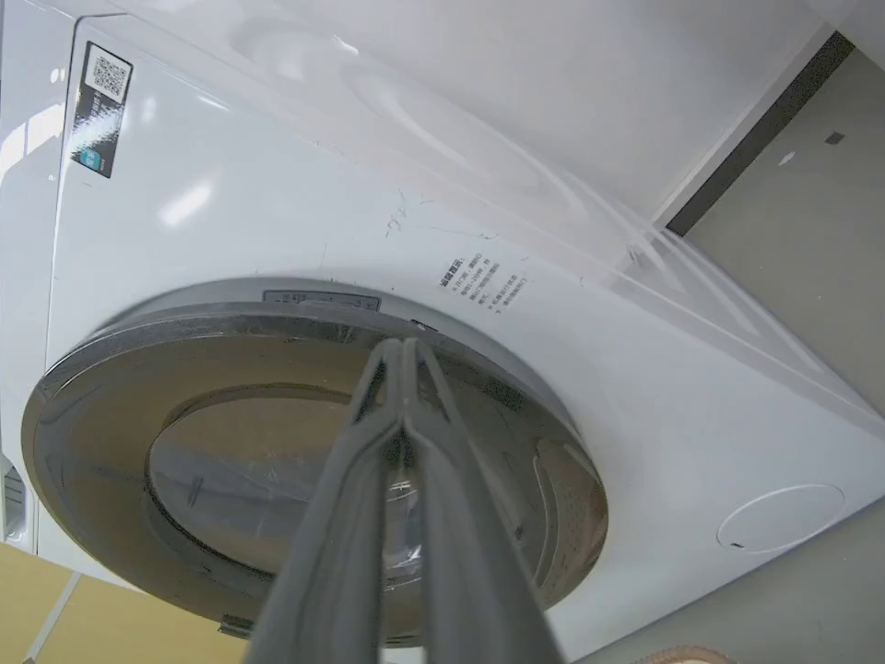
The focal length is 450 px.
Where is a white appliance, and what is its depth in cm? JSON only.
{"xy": [169, 155], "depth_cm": 24.0}
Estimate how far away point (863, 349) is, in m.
0.47
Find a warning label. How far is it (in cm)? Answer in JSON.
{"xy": [476, 278], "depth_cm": 27.1}
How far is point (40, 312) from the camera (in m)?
0.32
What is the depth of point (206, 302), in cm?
27.6
